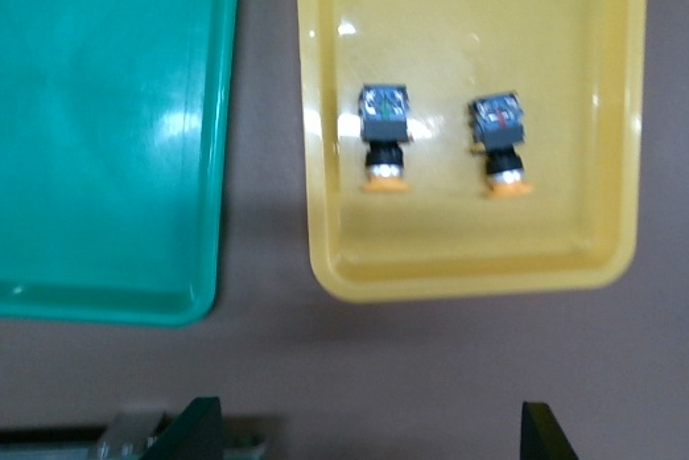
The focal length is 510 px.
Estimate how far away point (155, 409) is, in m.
0.40
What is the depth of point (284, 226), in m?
0.40
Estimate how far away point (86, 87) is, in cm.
36.7
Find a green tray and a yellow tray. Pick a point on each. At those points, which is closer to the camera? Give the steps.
Green tray: at (111, 1), depth ≈ 36.3 cm
Yellow tray: at (461, 4), depth ≈ 40.2 cm
Comparison: 36.3 < 40.2
Closer to the camera: green tray
